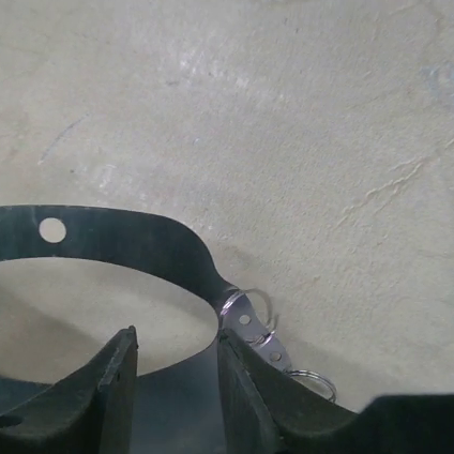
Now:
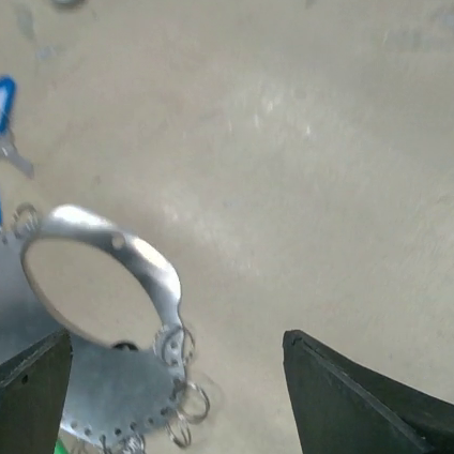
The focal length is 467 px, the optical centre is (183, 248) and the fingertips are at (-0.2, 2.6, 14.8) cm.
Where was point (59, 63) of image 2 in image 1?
out of view
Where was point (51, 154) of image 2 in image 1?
out of view
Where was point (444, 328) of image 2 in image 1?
[402, 361]
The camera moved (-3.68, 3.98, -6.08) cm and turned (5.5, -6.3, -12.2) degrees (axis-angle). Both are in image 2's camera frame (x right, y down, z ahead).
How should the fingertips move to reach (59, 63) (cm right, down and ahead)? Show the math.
Same point in image 1: out of view, so can't triangulate
Estimated depth ≈ 33.9 cm
Right of the camera = (x - centre x) * depth / focal length = (59 - 183) * 33.9 / 467 = -9.0 cm
Down from the camera = (y - centre y) * depth / focal length = (63 - 248) * 33.9 / 467 = -13.4 cm
Offset = (right, down, depth) - fingertips = (-9.0, -13.4, 33.9) - (-0.2, 2.6, 14.8) = (-8.8, -16.0, 19.1) cm
Between the fingers? no
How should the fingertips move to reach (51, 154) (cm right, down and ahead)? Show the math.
Same point in image 1: out of view, so can't triangulate
Estimated depth ≈ 32.3 cm
Right of the camera = (x - centre x) * depth / focal length = (51 - 183) * 32.3 / 467 = -9.1 cm
Down from the camera = (y - centre y) * depth / focal length = (154 - 248) * 32.3 / 467 = -6.5 cm
Offset = (right, down, depth) - fingertips = (-9.1, -6.5, 32.3) - (-0.2, 2.6, 14.8) = (-8.9, -9.1, 17.5) cm
Between the fingers? no
